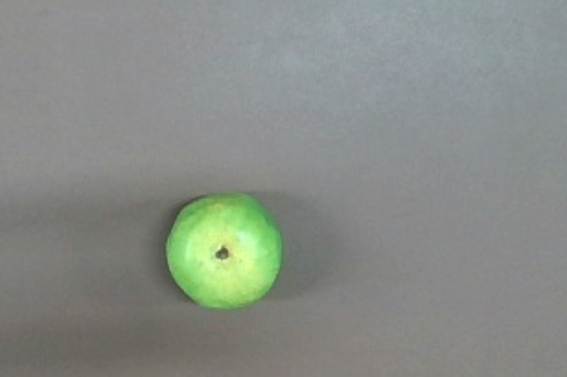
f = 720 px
Planning a pinch grasp: is the apple narrower than the 10 cm finger gap? (Y/N)
Y
